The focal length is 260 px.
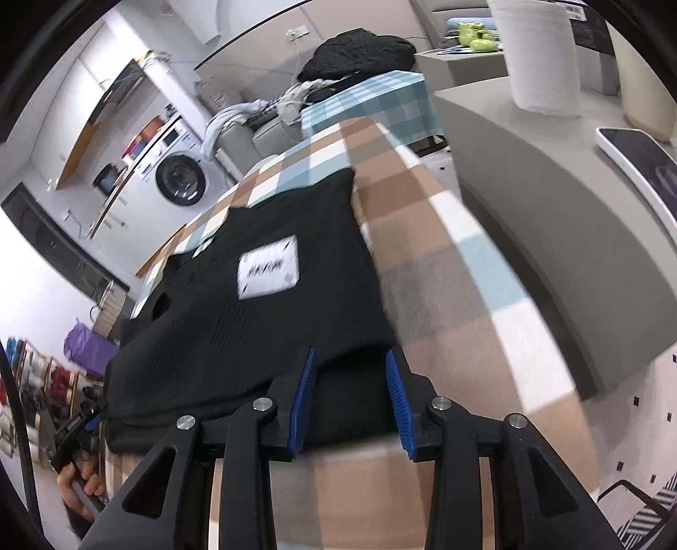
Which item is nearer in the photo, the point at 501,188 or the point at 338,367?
the point at 338,367

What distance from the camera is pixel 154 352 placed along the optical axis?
0.219 metres

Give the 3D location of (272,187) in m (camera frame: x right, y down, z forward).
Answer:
(-0.144, -0.194, 0.441)

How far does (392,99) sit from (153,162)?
247.0 cm

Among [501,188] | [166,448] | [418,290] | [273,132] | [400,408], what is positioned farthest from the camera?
[273,132]

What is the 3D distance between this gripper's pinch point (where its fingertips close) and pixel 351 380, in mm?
21

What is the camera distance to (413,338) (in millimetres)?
169

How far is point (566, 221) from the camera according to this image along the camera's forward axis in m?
0.142

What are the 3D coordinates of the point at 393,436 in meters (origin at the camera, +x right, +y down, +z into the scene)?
(0.026, 0.087, 0.138)

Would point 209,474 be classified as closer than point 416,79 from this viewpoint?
Yes

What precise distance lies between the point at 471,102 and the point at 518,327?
0.249 metres

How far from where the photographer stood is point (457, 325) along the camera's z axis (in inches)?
6.27

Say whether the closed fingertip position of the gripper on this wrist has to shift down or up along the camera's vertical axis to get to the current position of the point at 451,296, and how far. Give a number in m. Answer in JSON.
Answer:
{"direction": "up", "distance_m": 0.033}

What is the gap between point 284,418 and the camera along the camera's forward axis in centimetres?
7.4

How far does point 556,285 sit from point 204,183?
2.769 m

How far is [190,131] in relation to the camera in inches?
70.85

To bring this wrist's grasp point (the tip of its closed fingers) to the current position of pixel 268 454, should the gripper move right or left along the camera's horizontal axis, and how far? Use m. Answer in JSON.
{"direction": "left", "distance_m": 0.026}

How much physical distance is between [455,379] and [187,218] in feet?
10.387

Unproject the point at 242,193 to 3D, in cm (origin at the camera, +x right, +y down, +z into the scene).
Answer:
(-23.9, -21.8, 51.3)

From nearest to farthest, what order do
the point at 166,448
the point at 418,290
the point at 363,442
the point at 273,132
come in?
the point at 166,448 < the point at 363,442 < the point at 418,290 < the point at 273,132

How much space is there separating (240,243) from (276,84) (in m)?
2.875

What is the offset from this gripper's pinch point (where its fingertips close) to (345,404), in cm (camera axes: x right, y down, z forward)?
(-0.4, 2.7, 0.9)

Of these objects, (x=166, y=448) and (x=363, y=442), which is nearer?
(x=166, y=448)

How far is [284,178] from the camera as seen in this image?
0.439 m

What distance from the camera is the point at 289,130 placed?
5.084 ft

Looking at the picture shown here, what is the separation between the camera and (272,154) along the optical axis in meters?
1.722

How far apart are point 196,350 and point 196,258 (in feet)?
0.887
